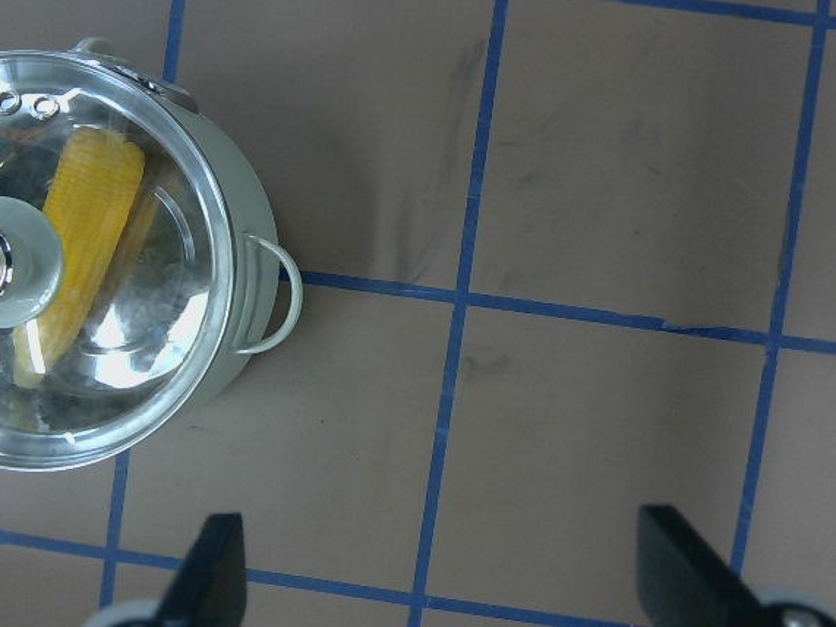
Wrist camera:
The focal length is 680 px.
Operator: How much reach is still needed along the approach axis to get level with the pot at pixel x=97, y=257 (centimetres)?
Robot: 28.5 cm.
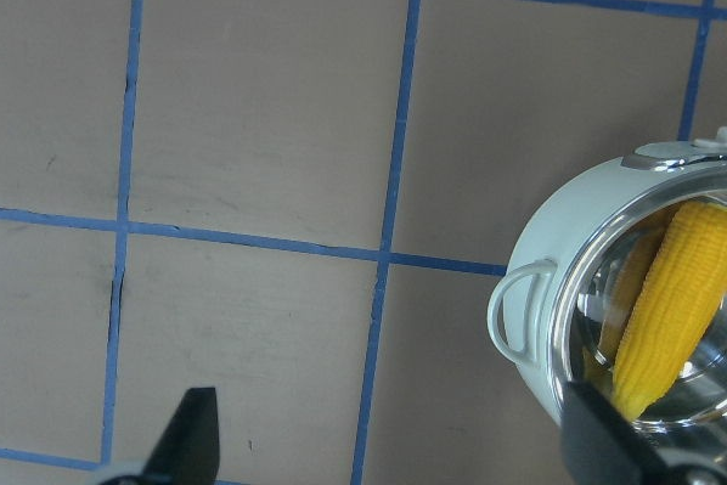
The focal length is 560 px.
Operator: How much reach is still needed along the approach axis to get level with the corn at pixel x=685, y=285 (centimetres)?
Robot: 23.7 cm.
